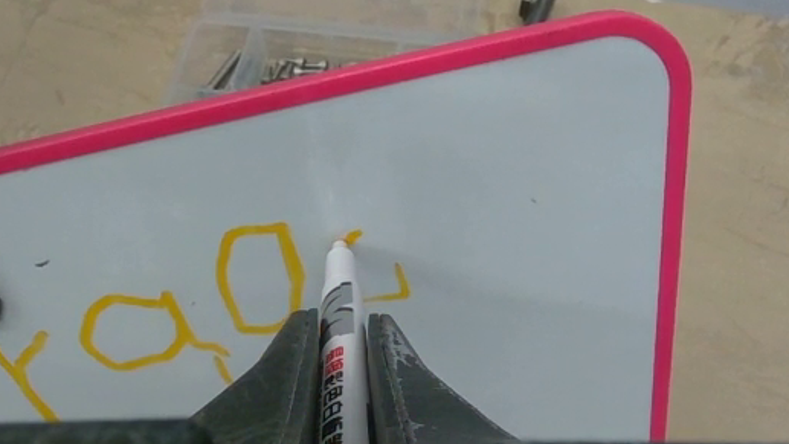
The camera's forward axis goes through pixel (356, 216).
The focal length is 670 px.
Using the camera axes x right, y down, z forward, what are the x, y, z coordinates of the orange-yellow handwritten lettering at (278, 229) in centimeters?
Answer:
(-2.2, 0.4, 19.1)
